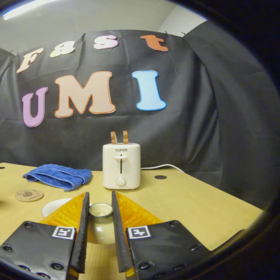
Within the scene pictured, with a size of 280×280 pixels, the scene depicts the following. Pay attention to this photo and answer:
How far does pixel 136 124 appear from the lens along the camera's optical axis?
29.26 inches

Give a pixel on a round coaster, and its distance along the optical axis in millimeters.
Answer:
(29, 194), 237 millimeters

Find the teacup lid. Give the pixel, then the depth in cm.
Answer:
(100, 211), 10.7 cm

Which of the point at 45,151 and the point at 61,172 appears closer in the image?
the point at 61,172

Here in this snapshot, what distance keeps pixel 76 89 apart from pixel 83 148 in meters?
0.431

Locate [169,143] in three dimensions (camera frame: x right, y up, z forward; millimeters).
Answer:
(176, -26, 740)

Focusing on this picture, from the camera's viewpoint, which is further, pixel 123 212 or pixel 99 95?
pixel 99 95

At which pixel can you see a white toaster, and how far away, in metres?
(121,164), 0.423 metres

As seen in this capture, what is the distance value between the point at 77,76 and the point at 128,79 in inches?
13.58

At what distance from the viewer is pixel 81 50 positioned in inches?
25.53

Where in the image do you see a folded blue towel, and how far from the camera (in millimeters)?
(58, 176), 383 millimeters

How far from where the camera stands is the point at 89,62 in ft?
2.177

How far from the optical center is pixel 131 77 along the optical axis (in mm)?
723

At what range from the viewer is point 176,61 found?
2.396 feet

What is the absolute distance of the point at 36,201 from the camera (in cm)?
22.6

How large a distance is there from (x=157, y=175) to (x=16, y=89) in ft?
4.256

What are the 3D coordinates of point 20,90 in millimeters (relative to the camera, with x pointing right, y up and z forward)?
(-910, 487, 584)

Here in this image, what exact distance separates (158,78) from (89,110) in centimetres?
50.3

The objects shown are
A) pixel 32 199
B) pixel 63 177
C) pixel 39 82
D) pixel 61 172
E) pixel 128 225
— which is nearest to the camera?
pixel 128 225

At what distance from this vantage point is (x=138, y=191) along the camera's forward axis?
0.420 meters

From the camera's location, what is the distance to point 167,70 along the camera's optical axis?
730 mm
